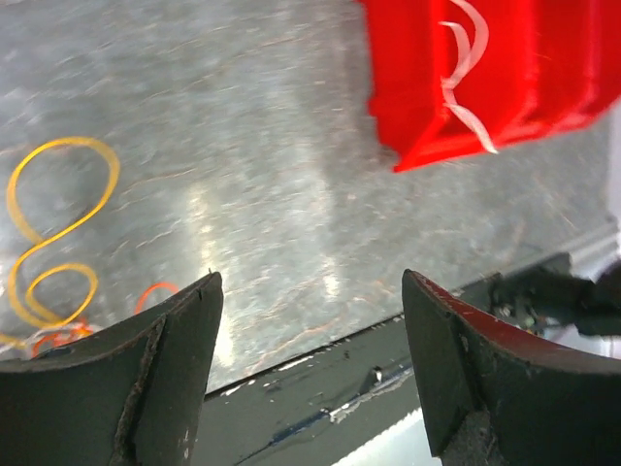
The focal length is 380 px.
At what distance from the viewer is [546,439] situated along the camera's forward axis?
60 millimetres

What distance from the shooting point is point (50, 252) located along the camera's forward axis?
21.2 cm

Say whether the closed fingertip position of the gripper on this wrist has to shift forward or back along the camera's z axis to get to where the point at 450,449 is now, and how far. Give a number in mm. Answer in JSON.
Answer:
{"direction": "back", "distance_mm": 52}

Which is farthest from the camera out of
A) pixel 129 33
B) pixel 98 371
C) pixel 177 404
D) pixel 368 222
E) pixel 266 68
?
pixel 368 222

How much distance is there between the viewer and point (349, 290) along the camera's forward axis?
340mm

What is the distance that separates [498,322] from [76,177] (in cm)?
22.5

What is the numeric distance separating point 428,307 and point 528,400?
53 millimetres

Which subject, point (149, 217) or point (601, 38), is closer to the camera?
point (149, 217)

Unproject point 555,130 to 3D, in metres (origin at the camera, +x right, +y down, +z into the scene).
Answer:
(0.277, -0.120, 0.436)

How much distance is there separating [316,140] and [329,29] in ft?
0.285

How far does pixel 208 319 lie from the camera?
5.02 inches

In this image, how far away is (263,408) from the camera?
0.302 meters

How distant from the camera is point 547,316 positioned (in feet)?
1.575

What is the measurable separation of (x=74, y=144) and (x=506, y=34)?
338mm

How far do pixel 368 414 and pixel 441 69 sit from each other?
308mm

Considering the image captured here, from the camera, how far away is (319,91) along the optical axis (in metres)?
0.299

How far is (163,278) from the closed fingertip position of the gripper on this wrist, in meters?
0.140

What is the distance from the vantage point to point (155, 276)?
0.246m

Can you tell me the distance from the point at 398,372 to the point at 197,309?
315mm

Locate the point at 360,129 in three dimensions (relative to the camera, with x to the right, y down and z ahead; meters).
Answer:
(0.038, -0.089, 0.326)

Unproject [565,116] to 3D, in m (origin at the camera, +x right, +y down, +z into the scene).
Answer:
(0.268, -0.126, 0.406)

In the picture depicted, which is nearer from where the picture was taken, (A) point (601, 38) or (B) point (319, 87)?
(B) point (319, 87)

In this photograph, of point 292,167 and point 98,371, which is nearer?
point 98,371

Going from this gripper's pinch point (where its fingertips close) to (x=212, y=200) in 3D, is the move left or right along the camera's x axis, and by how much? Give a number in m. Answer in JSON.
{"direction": "left", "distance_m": 0.069}

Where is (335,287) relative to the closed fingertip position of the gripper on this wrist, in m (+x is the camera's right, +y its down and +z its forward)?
(0.019, 0.027, 0.181)

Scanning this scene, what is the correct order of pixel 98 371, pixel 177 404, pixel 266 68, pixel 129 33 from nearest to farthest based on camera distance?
pixel 98 371, pixel 177 404, pixel 129 33, pixel 266 68

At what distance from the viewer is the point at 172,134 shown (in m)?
0.241
